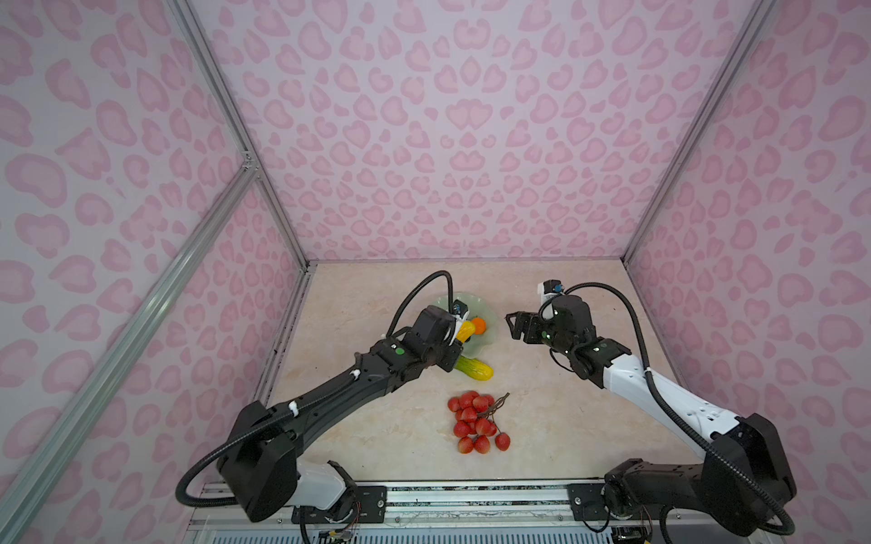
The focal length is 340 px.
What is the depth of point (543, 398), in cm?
90.7
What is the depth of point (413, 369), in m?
0.581
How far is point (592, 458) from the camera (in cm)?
81.1
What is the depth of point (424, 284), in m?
0.594
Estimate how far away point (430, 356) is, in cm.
65.3
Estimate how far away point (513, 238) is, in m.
1.202
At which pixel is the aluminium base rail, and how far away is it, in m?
(526, 505), 0.758 m
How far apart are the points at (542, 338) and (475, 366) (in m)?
0.251
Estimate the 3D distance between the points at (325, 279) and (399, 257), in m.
0.273
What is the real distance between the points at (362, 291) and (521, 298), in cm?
53.5
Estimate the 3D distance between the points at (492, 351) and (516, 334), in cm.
23.2
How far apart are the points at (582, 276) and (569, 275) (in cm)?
4.6
